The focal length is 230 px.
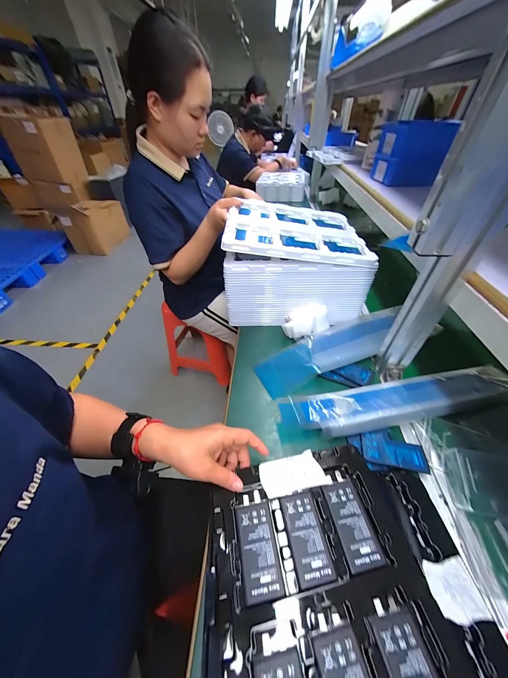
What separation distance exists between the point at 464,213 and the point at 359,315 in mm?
308

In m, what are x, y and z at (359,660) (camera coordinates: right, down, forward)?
(0.097, 0.296, 0.213)

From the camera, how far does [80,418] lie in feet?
1.120

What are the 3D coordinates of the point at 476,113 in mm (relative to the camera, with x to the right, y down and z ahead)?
(209, -212, 217)

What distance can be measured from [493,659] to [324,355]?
36.7 centimetres

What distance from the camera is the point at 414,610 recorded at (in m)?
0.231

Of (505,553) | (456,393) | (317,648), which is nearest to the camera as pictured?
(317,648)

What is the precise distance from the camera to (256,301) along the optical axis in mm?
526

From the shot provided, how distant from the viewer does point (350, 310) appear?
537 mm

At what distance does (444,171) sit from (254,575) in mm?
491

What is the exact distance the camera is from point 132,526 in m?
0.328

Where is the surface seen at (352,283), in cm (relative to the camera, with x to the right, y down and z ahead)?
(21.0, -11.8, 48.9)

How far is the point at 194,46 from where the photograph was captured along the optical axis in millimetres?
478

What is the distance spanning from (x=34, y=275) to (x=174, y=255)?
6.498 feet

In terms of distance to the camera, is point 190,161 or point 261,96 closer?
point 190,161

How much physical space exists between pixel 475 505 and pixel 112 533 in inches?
18.07

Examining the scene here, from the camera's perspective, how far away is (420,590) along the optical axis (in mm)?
242

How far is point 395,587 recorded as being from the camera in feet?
0.797

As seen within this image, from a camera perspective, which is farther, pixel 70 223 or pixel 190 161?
pixel 70 223

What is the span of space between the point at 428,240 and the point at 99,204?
284.1 cm

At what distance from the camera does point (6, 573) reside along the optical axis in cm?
16.1

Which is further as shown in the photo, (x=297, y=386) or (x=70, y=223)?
(x=70, y=223)

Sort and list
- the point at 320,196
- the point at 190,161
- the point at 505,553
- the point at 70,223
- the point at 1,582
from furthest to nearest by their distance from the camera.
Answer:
the point at 70,223 → the point at 320,196 → the point at 190,161 → the point at 505,553 → the point at 1,582
